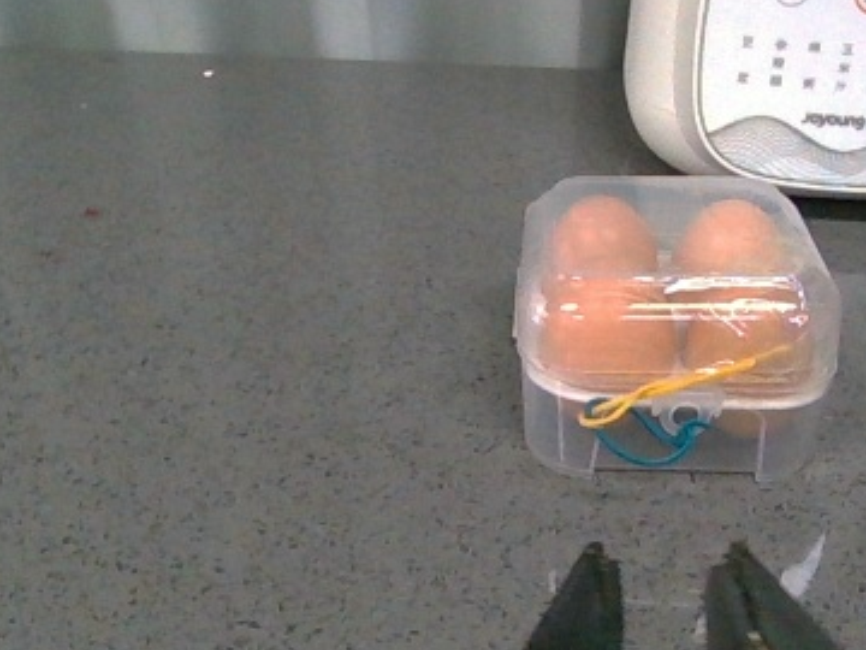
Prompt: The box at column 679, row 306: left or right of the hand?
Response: right

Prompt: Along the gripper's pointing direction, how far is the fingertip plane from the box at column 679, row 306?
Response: 18.1 centimeters

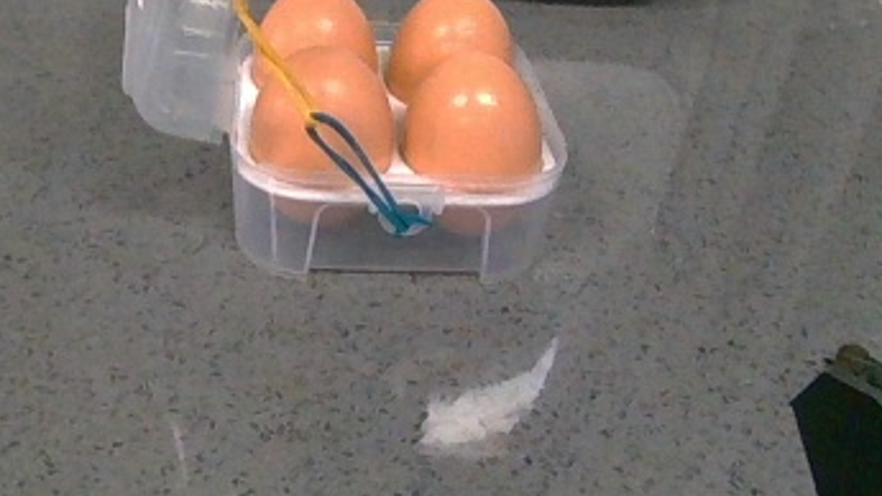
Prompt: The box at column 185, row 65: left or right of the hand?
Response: left

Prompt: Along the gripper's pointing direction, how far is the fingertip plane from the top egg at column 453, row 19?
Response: 23.3 centimeters

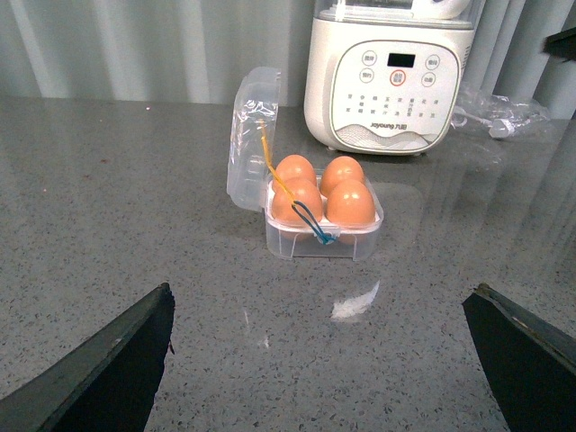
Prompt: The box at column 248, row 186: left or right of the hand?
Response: left

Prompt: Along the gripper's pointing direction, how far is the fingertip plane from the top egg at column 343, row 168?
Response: 23.3 centimeters

